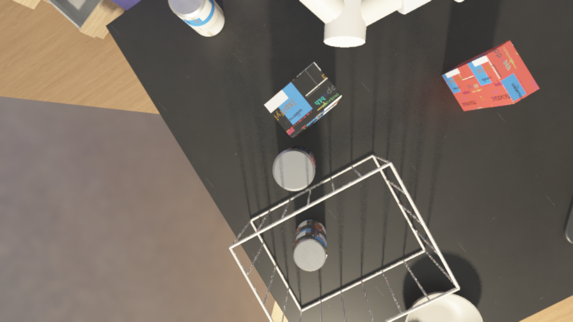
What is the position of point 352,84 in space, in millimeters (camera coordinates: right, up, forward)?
(129, 152, 676)

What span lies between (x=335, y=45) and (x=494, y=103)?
272mm

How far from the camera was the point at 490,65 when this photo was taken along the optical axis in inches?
19.30

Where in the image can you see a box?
(491,79)

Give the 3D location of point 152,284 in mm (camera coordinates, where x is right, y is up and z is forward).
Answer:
(-336, -311, 862)

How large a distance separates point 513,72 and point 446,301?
1.497 feet

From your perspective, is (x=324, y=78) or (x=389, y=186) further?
(x=389, y=186)

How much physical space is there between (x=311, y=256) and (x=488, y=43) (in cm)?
51.5

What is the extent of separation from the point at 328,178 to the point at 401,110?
0.195 m

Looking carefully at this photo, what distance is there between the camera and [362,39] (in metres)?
0.453

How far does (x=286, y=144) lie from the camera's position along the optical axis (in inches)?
27.49

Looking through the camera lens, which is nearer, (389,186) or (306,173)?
(306,173)

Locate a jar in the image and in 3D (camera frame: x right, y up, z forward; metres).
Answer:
[310, 245], at (0.041, -0.143, 0.581)

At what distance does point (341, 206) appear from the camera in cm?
69.8

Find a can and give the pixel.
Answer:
[199, 15]

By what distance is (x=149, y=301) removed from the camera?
82.0 cm

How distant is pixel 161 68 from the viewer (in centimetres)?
70.9

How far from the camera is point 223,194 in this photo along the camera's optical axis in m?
0.719

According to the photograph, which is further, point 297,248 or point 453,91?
point 453,91

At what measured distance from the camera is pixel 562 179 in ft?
2.149
